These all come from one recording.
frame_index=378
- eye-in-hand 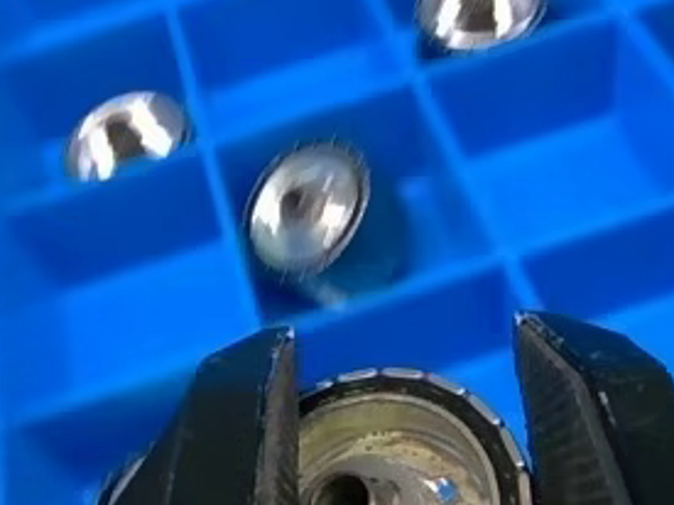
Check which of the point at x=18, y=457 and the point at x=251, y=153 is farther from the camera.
point at x=251, y=153

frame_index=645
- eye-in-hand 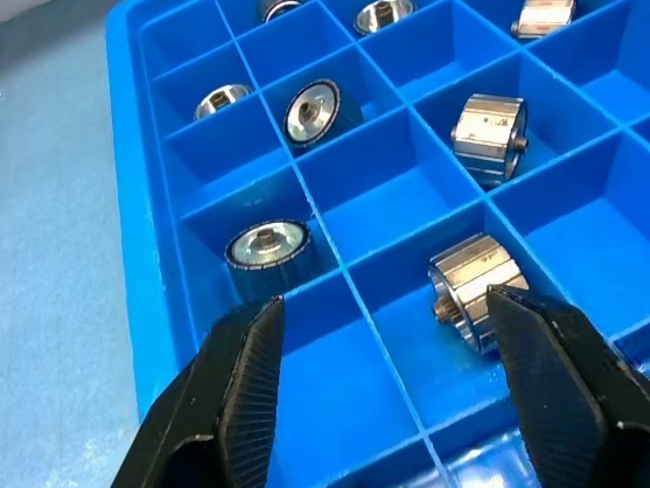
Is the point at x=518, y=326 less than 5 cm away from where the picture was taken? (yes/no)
no

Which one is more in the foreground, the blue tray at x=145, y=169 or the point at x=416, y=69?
blue tray at x=145, y=169

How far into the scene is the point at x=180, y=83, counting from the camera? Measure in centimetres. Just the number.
26.4

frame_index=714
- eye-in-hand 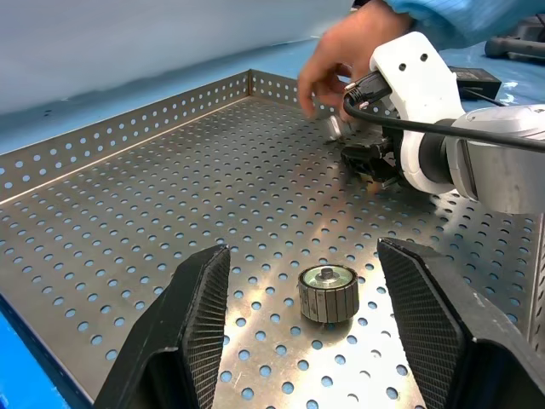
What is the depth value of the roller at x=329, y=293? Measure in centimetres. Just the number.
19.3

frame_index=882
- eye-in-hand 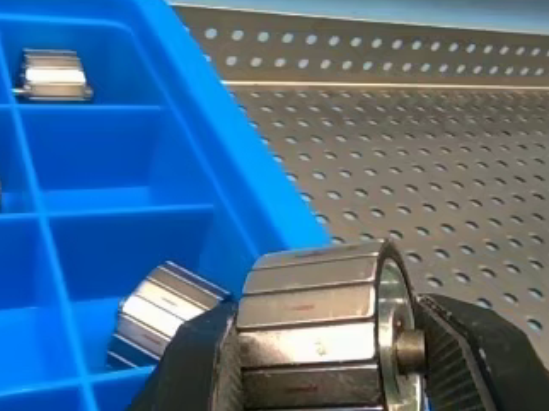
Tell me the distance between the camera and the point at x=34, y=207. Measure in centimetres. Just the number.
19.2

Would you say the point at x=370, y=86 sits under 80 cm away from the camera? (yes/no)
yes

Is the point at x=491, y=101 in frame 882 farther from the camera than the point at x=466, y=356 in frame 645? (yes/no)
yes

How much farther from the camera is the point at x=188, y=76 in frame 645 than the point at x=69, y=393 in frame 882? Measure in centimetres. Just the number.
11.7

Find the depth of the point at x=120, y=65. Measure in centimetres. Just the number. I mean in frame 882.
28.9

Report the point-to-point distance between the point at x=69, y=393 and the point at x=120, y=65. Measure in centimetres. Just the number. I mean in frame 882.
17.6

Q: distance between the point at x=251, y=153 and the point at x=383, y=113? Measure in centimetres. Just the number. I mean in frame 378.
3.4

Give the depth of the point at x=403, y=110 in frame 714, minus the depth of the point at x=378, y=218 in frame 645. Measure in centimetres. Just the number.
5.2

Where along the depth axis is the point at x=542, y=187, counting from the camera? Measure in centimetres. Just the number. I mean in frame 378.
24.5

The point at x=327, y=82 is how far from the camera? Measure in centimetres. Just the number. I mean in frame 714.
36.6

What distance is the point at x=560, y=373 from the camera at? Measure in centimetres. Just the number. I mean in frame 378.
8.7

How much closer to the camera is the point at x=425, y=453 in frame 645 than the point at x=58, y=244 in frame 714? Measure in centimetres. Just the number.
13.6

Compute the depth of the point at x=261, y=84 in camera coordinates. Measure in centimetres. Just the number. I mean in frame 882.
39.7

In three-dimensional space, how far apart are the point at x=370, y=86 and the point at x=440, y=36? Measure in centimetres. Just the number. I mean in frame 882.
5.8

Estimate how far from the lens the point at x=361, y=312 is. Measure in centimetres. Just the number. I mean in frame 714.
21.2

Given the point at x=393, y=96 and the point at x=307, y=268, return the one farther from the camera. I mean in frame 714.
point at x=393, y=96

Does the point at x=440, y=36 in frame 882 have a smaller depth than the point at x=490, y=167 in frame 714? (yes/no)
no

